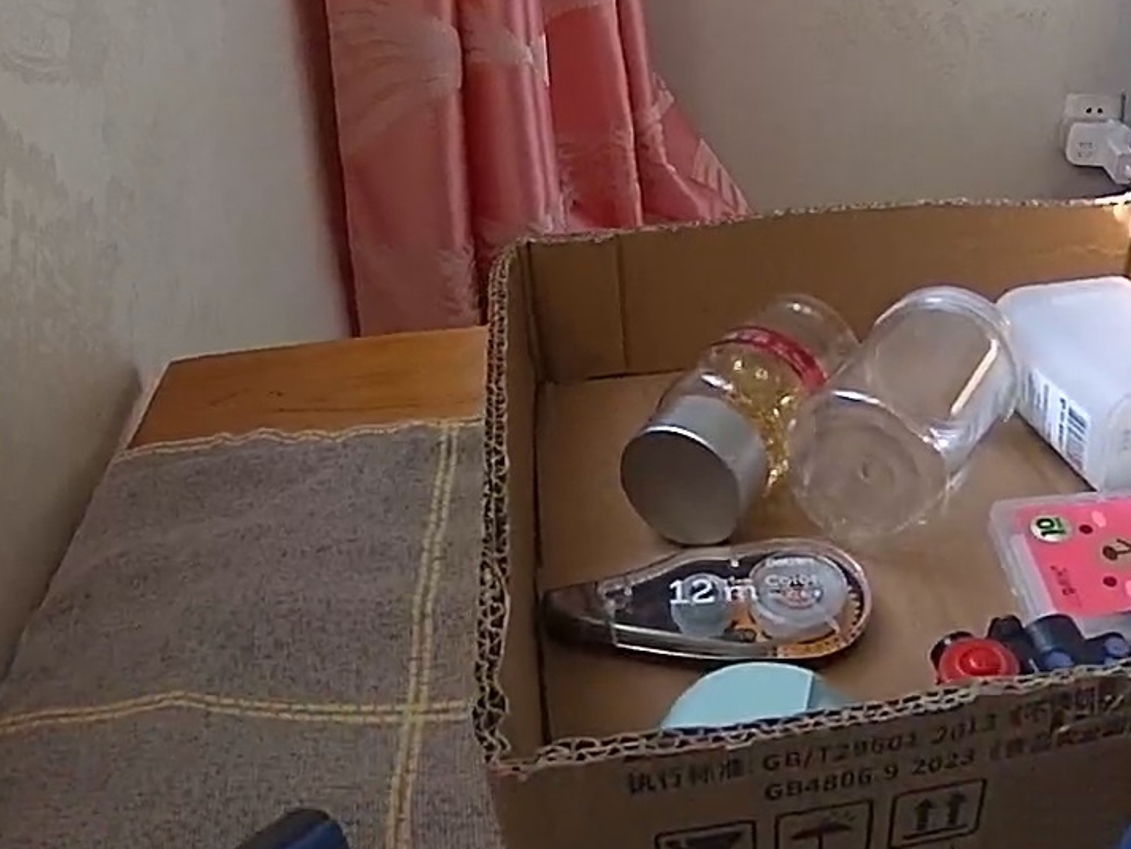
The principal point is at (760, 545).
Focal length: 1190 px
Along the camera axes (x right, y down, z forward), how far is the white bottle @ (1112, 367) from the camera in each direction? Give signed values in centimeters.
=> (12.1, -5.5, 35.8)
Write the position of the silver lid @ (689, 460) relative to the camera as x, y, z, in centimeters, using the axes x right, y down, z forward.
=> (-1.2, -2.3, 33.6)
